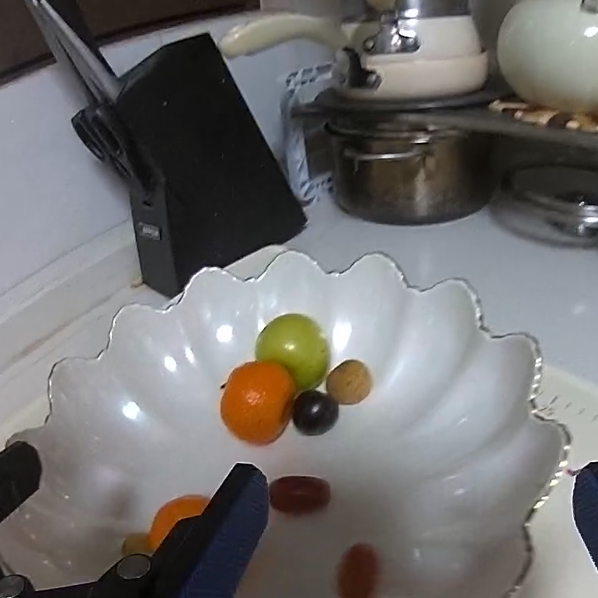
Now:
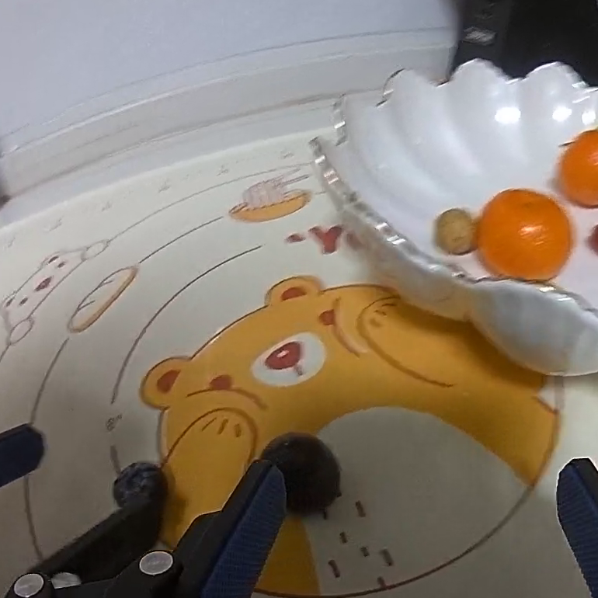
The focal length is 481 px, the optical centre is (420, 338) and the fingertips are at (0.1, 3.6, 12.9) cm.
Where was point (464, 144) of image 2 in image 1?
[143, 409]
